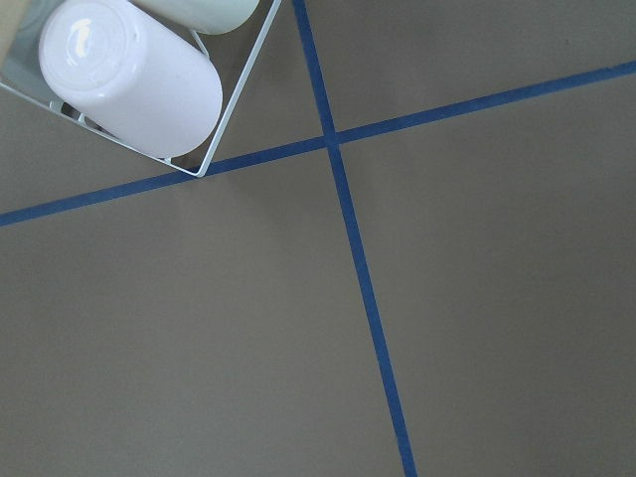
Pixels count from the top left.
Q: Report the depth value at the spot at x=87, y=133.
A: That's 38.2 cm.
Q: Range to the spot at x=520, y=429?
A: Approximately 38.0 cm.
Q: depth of the spot at x=117, y=410
A: Around 38.6 cm.
Q: how far away is the spot at x=258, y=329 from the camera in this shot
A: It's 38.3 cm away.
